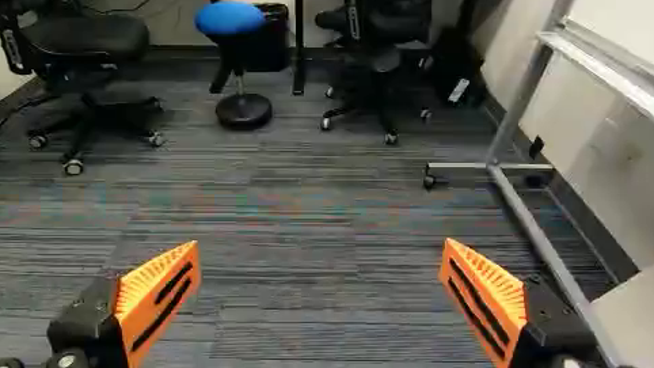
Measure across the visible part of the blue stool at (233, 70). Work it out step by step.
Actual size ~ 60.6 cm
Endpoints: (229, 1), (238, 128)
Apparent size = sqrt((238 - 229)**2 + (128 - 1)**2) = 127 px
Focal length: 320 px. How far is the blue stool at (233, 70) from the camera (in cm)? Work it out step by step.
Depth = focal length * actual size / apparent size = 320 * 60.6 / 127 = 152.7 cm
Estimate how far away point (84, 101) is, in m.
1.61
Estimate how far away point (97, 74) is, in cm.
141.6
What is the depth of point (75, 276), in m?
1.10
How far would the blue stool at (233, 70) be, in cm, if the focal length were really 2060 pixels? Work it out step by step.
Depth = focal length * actual size / apparent size = 2060 * 60.6 / 127 = 983.0 cm
